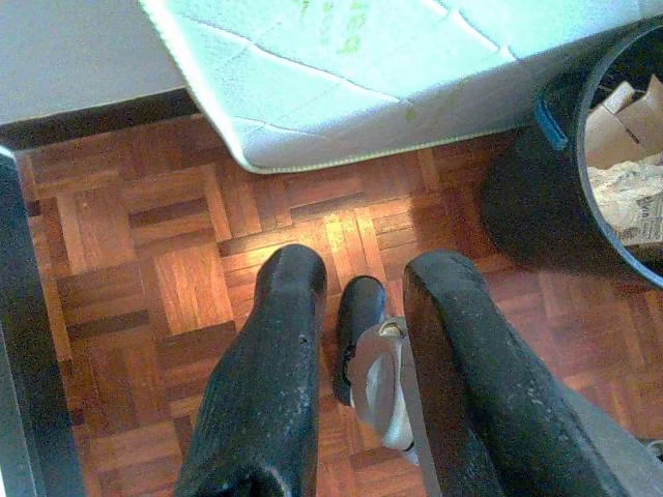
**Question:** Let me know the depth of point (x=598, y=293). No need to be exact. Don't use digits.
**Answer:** six hundred seventy-six millimetres

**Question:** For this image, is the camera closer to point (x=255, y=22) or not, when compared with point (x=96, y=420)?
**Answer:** yes

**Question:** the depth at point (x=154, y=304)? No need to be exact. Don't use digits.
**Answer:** six hundred thirty-four millimetres

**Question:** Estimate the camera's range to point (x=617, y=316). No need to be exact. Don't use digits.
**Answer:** six hundred seventy-five millimetres

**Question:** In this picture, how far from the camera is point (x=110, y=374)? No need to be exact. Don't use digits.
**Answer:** six hundred twenty-three millimetres

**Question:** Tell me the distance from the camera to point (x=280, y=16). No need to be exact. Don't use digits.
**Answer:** two hundred sixty-four millimetres

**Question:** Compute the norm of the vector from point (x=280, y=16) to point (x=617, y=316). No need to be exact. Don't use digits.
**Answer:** six hundred ninety-seven millimetres

